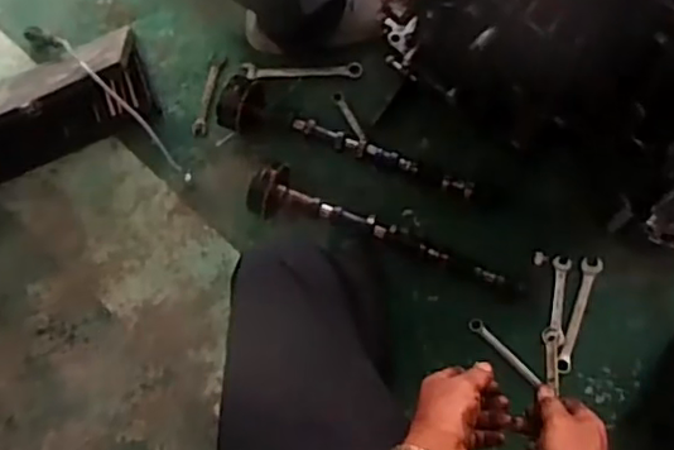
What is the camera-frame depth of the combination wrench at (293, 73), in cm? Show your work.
Edges: (239, 71), (363, 70)
Actual span across the view ~ 20.7 cm
Apparent span = sqrt((363 - 239)**2 + (71 - 70)**2) = 124 px
Focal length ~ 720 px
Depth = focal length * actual span / apparent span = 720 * 20.7 / 124 = 120.2 cm
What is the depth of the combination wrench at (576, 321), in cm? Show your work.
Edges: (594, 257), (559, 372)
Actual span across the view ~ 17.7 cm
Apparent span = sqrt((594 - 559)**2 + (372 - 257)**2) = 120 px
Depth = focal length * actual span / apparent span = 720 * 17.7 / 120 = 106.2 cm
